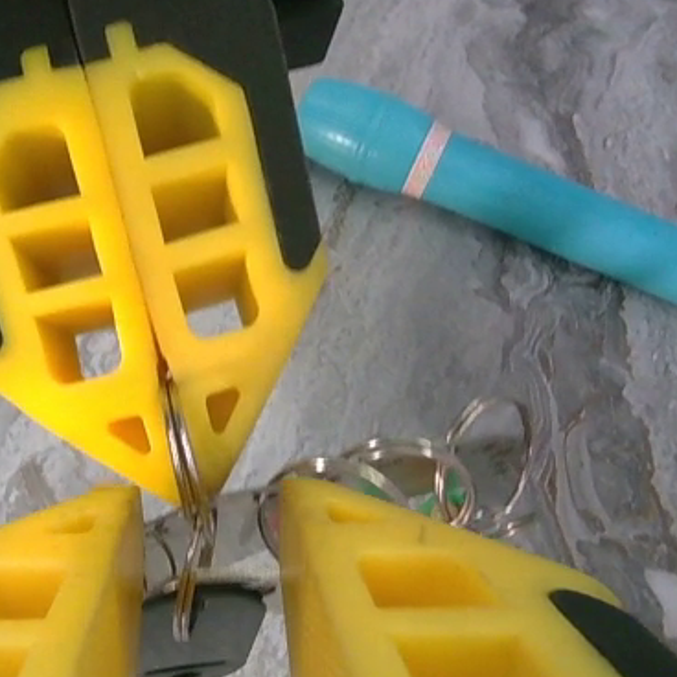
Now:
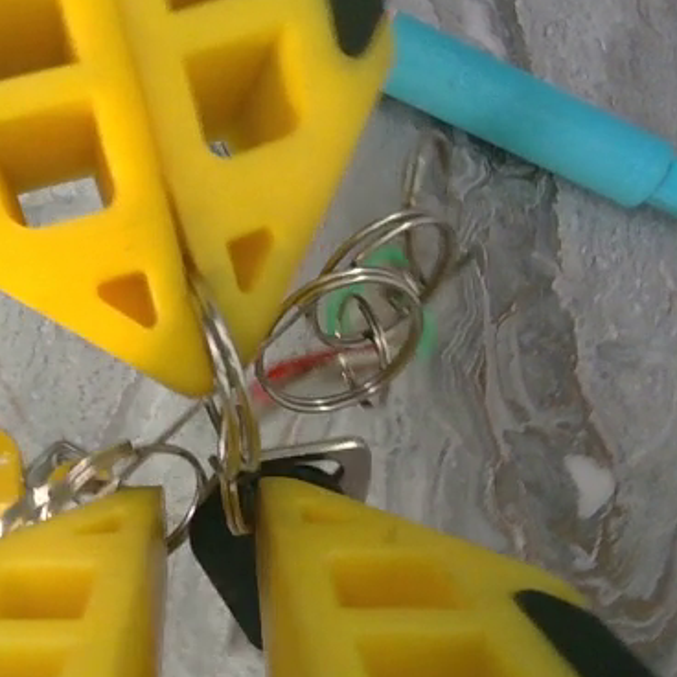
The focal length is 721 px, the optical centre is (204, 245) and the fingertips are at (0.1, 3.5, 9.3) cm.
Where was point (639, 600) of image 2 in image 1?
out of view
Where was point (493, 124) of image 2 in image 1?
[552, 235]
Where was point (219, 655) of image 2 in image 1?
out of view
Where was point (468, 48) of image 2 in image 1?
[523, 164]
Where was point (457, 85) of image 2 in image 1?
[513, 199]
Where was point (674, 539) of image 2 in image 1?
out of view
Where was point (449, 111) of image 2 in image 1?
[508, 223]
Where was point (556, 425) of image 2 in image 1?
[634, 537]
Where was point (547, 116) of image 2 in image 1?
[605, 227]
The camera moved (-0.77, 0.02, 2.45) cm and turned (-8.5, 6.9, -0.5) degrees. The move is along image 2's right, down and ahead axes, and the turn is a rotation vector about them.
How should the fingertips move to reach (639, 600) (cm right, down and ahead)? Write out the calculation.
Match in image 1: out of view, so can't triangulate
Depth ≈ 24.1 cm
Right of the camera ≈ 14.7 cm
Down from the camera ≈ 12.0 cm
Offset = (right, down, depth) - fingertips = (14.7, 12.0, 24.1) - (0.1, 3.5, 9.3) = (14.6, 8.5, 14.8) cm
Between the fingers? no
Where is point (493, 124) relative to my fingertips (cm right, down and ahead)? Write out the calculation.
Match in image 1: (552, 235)
Lens distortion: small
Without the rotation = (552, 235) rotated by (8.5, -6.9, 0.5) degrees = (454, 133)
Parallax in x = 454 - 493 = -39 px
Pixels from centre = 454 - 204 = 250 px
Depth = (focal length · move right - pixels from centre · move ahead) / parallax = (721 · (-0.77) - 250 · 2.45) / (-39) = (-555.17 - 612.5) / (-39) = -1167.67 / (-39) = 29.9 cm
Right of the camera = (x - centre x) · depth / focal length = (493 - 204) · 29.9 / 721 = 12.0 cm
Down from the camera = (y - centre y) · depth / focal length = (124 - 245) · 29.9 / 721 = -5.0 cm
Offset = (right, down, depth) - fingertips = (12.0, -5.0, 29.9) - (0.1, 3.5, 9.3) = (11.9, -8.5, 20.6) cm
Between the fingers? no
